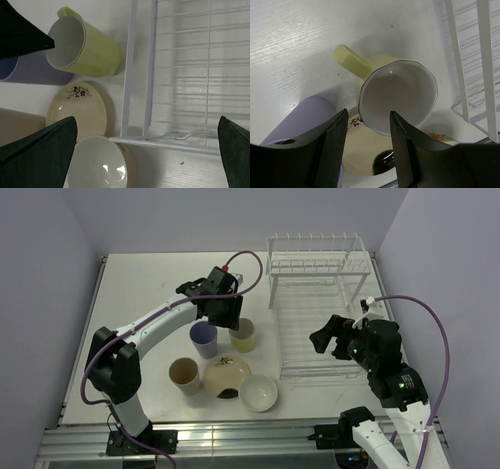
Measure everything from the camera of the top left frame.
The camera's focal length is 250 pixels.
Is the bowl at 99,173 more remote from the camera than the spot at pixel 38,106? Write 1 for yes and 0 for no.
0

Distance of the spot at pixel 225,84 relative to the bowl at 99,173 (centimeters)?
Around 26.2 cm.

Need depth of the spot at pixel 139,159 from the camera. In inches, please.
It's about 16.2 in away.

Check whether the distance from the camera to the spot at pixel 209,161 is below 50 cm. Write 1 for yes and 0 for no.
1

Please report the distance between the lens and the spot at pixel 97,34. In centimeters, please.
38.8 cm, roughly.

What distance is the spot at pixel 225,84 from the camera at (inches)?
Depth: 13.7 in.

